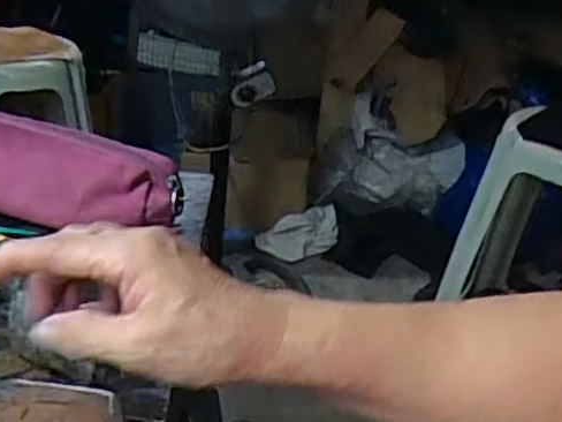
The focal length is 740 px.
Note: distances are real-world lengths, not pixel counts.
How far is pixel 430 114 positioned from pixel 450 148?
0.339 feet

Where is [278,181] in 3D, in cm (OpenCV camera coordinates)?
(-0.8, -7.6, 191.0)

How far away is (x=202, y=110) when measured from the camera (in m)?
2.099

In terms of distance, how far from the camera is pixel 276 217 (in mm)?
1907

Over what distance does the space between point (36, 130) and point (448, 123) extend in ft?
4.638

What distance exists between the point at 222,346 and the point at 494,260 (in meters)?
1.475

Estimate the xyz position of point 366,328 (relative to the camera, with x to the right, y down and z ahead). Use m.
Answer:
(0.042, 0.058, 0.365)

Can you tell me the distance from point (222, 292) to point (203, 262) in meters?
0.028

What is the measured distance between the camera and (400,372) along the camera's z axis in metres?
0.355

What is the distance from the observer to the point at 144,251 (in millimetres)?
342

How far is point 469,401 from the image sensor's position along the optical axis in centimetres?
35.9

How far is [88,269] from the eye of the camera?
0.351 meters

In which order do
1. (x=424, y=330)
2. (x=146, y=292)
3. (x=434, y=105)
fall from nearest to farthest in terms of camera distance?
(x=146, y=292) → (x=424, y=330) → (x=434, y=105)

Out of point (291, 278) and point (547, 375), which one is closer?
point (547, 375)

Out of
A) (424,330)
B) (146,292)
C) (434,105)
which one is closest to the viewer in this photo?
(146,292)

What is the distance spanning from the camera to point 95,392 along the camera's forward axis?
40.5 centimetres

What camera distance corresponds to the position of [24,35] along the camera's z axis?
1.564 metres

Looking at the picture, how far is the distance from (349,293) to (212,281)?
4.879 feet

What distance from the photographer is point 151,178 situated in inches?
21.92

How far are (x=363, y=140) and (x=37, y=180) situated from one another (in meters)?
1.378

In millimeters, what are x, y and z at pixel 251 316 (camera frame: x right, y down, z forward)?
(-14, 49, 343)

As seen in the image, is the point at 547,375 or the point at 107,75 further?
the point at 107,75

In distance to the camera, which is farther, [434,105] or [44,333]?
[434,105]
